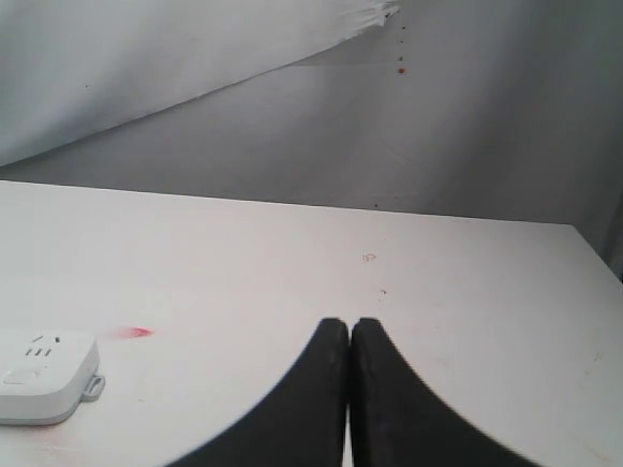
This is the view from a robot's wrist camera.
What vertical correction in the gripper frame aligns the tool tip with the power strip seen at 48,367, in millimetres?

Down 132 mm.

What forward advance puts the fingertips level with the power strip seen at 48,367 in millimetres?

~202 mm.

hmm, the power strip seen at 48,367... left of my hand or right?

Left.

